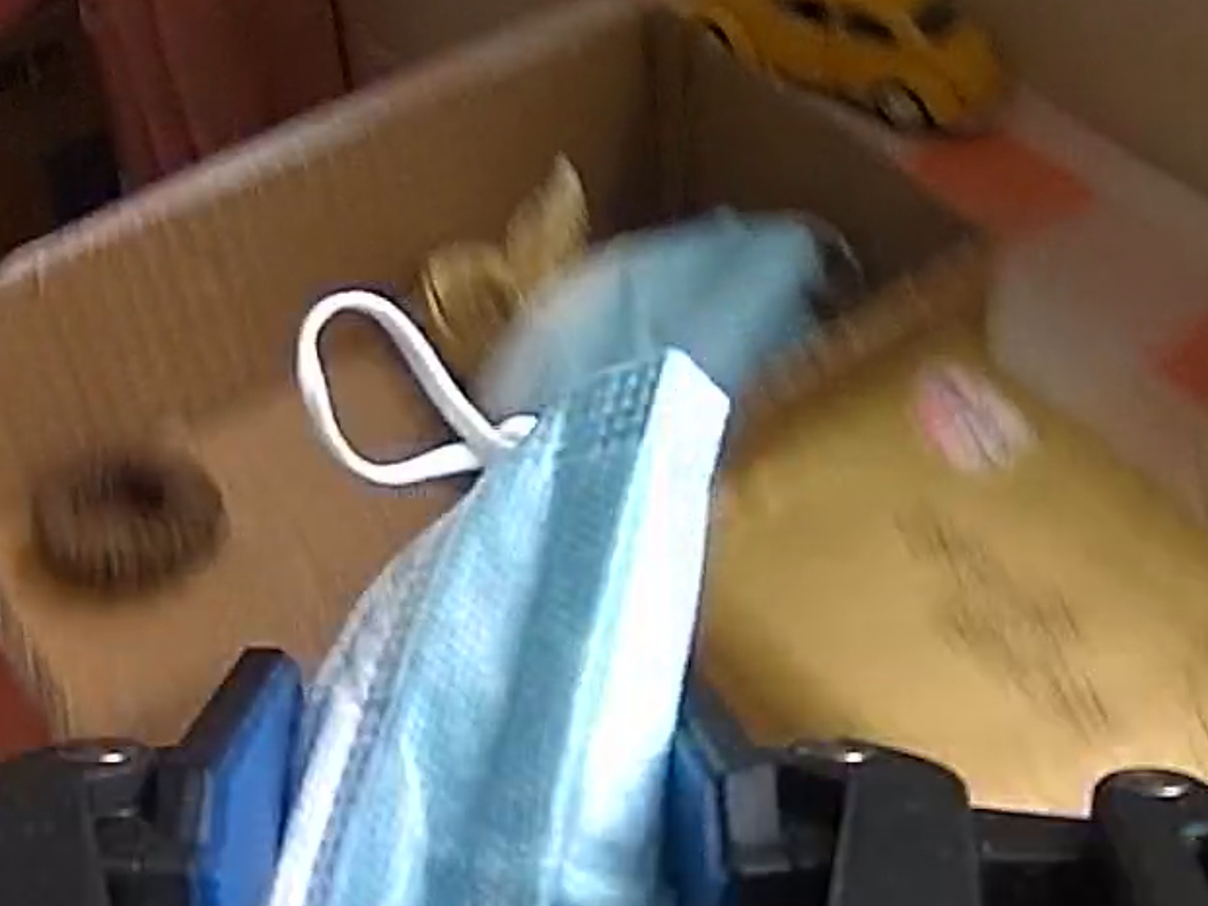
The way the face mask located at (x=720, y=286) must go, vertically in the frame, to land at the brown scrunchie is down.
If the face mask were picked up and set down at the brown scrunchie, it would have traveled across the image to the left.
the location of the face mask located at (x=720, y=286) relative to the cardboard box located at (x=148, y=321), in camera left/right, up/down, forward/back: 0.138 m to the right, 0.008 m up and 0.013 m back
